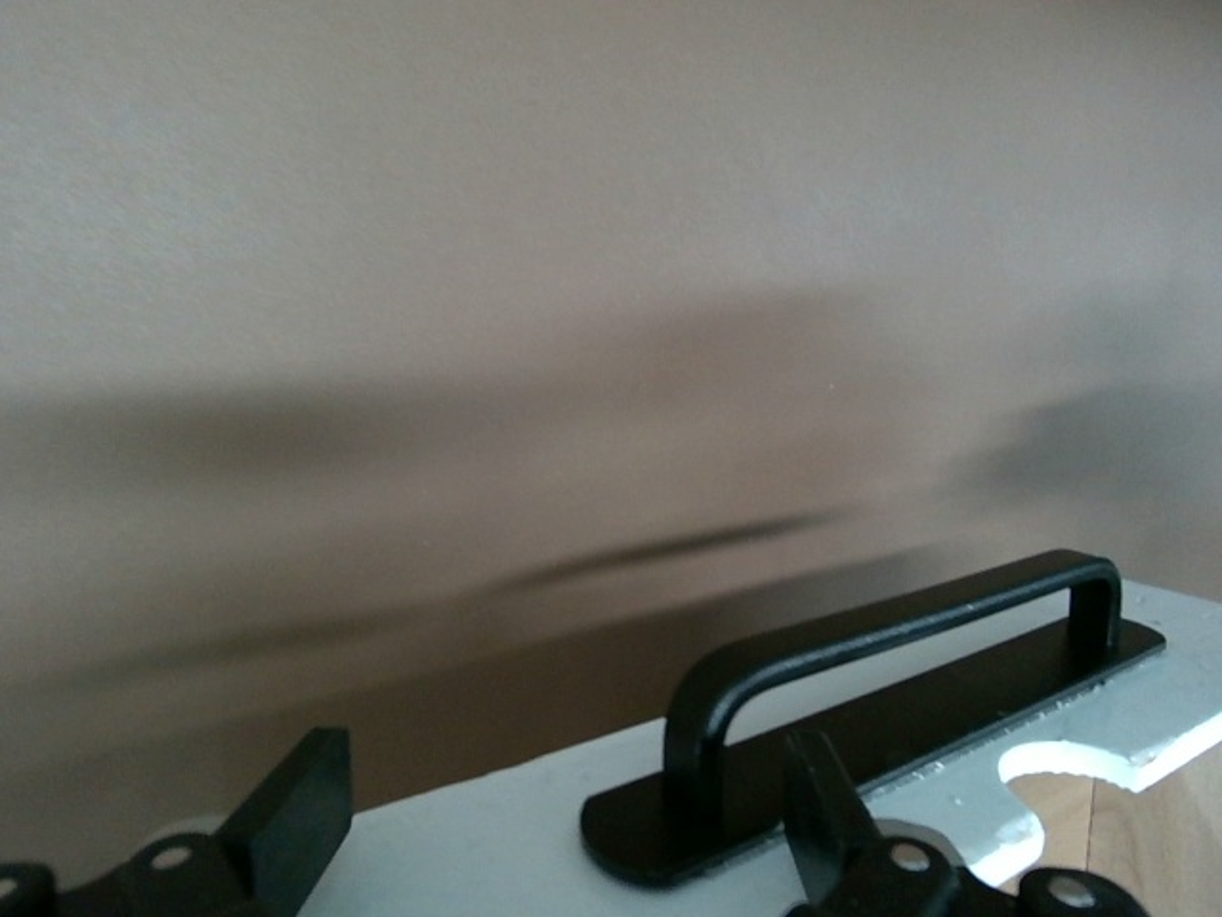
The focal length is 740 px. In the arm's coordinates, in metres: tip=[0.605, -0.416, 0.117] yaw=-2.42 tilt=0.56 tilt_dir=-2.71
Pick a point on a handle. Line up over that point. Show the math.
Handle: at (749, 667)
Going straight down, the gripper lands at: (417, 578)
Offset right in the picture ≈ 0.030 m
Offset up in the picture ≈ 0.022 m (measured in the arm's xy plane; from this camera angle, the point appears below the landing spot)
Picture right, in the arm's axes = (cos(yaw), sin(yaw)) = (cos(-2.42), sin(-2.42)) = (-0.751, -0.661)
Picture up, in the arm's axes = (-sin(yaw), cos(yaw)) = (0.661, -0.751)
Move = offset right × picture right + offset up × picture up = 0.030 × (-0.751, -0.661) + 0.022 × (0.661, -0.751) = (-0.008, -0.036) m
Goal = tip + move = (0.605, -0.416) + (-0.008, -0.036) = (0.597, -0.452) m
Length of the move = √((-0.008)² + (-0.036)²) = 0.037 m
Already lined up (within 0.02 m)? 0.037 ≥ 0.02, so no
